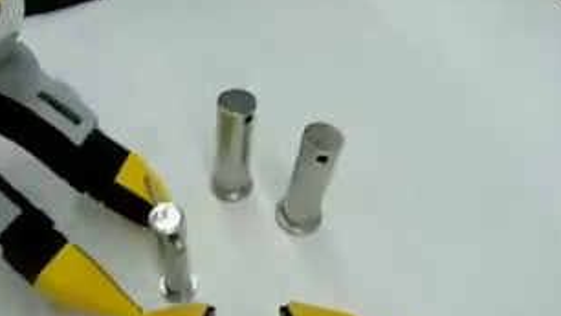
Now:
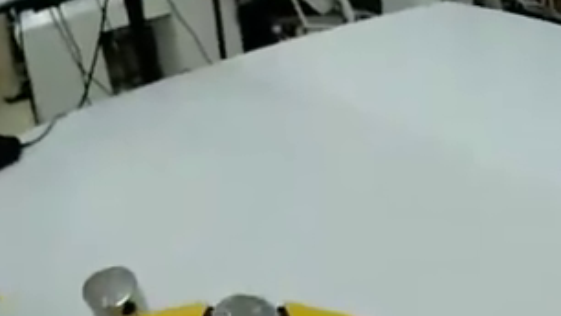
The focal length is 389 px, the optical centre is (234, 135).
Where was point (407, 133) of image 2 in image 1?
[443, 67]
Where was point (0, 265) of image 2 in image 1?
[89, 84]
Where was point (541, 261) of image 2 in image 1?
[512, 203]
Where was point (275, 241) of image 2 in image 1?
[326, 113]
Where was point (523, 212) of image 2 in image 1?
[511, 163]
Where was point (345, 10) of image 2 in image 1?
out of view
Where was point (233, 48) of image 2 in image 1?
out of view
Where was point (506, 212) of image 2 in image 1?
[499, 157]
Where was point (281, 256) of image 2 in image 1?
[328, 125]
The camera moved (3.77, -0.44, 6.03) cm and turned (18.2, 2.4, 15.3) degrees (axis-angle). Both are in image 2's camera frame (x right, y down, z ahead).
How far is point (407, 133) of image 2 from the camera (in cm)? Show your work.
Match in image 1: (443, 67)
Lens distortion: too large to triangulate
Depth ≈ 30.5 cm
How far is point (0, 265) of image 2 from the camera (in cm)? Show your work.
Match in image 1: (89, 84)
Lens distortion: too large to triangulate
Depth ≈ 21.9 cm
